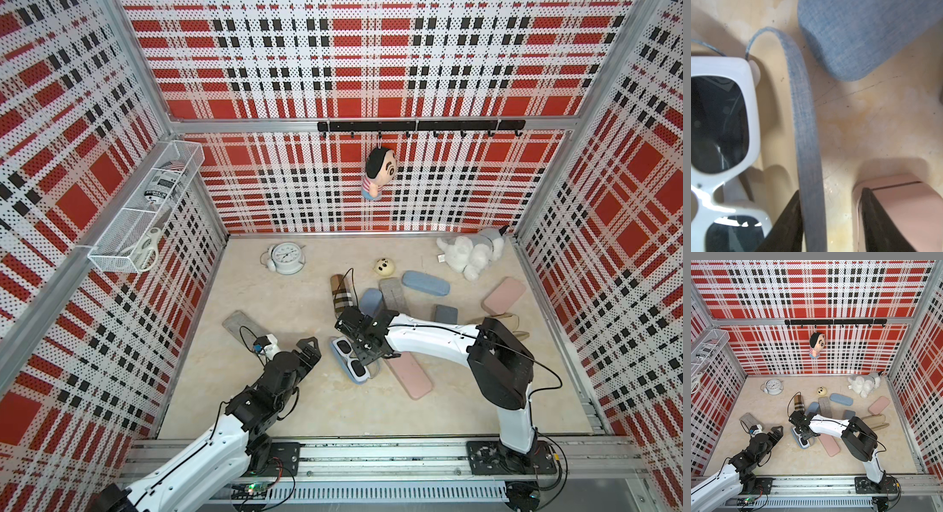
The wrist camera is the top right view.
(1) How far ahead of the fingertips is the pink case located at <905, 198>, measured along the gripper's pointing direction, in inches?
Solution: 0.6 inches
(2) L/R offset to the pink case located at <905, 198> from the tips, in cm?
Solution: right: 5.6 centimeters
